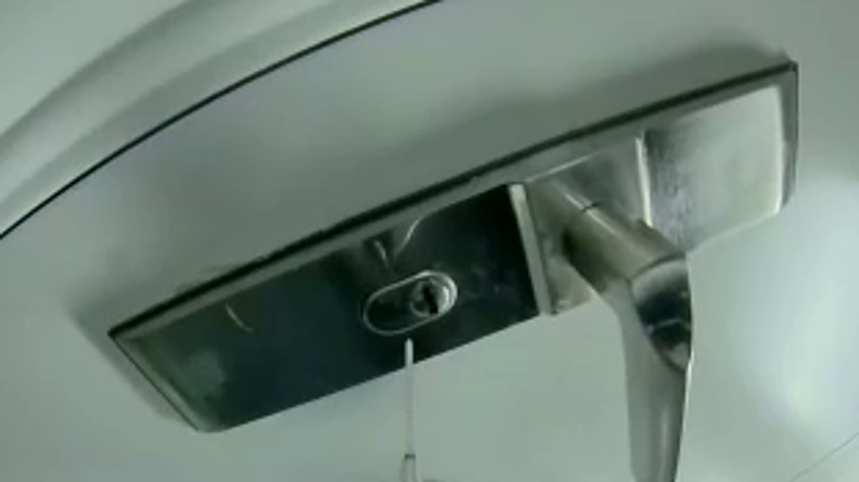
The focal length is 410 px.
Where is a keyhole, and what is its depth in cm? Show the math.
Pixel: (406, 301)
Endpoints: (364, 323), (451, 289)
Size in pixels = √((451 - 364)² + (323 - 289)²) = 93 px
Actual size ≈ 3.8 cm
Distance = focal length × actual size / size in pixels = 410 × 3.8 / 93 = 16.8 cm
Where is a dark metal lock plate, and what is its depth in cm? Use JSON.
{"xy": [257, 342], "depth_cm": 16.9}
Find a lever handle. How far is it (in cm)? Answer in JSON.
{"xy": [648, 340], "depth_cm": 12.2}
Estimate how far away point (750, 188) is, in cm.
15.3
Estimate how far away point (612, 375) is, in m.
0.22
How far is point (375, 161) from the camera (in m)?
0.15
